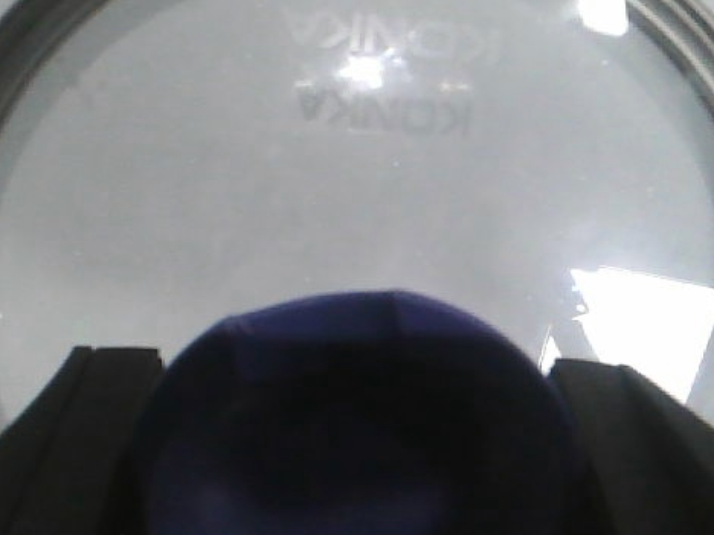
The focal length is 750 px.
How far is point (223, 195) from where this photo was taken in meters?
0.142

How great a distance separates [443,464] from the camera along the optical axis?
0.123 metres

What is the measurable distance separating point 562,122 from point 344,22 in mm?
44

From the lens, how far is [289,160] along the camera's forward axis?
0.141 m

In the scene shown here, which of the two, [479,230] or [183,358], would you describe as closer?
[183,358]

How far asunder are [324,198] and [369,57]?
2.8 centimetres

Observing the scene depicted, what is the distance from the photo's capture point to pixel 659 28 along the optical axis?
13.1 cm

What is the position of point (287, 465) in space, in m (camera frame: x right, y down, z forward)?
(-0.011, 0.030, 0.116)

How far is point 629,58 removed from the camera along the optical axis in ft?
0.440

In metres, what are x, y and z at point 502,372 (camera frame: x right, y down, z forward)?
(0.024, 0.018, 0.127)

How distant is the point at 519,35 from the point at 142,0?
6.7 centimetres

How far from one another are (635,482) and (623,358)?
0.099 ft

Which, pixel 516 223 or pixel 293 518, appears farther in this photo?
pixel 516 223

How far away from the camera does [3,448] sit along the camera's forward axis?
12.1 centimetres

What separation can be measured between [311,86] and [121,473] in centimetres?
7.3

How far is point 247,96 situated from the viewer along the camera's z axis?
0.449 feet

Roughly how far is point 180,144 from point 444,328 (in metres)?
0.059

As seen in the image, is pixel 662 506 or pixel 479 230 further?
pixel 479 230

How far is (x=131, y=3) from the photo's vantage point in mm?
131

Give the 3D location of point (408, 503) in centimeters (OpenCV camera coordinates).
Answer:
(0.8, 3.5, 11.3)

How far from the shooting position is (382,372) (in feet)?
0.395
